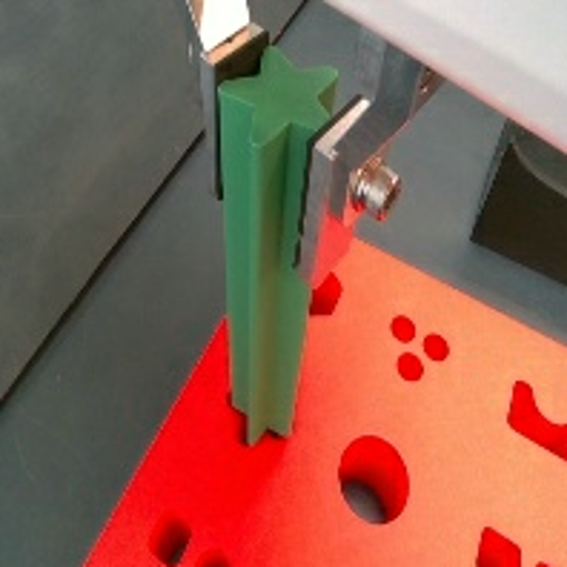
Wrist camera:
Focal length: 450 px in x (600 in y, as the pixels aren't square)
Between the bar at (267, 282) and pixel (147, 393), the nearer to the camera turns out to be the bar at (267, 282).
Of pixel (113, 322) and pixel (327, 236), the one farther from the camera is pixel (113, 322).
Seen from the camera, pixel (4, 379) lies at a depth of 289 mm.
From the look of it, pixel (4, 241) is 297 mm from the camera.
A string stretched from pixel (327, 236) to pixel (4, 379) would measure 267 mm.
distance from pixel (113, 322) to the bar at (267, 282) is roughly 215 mm
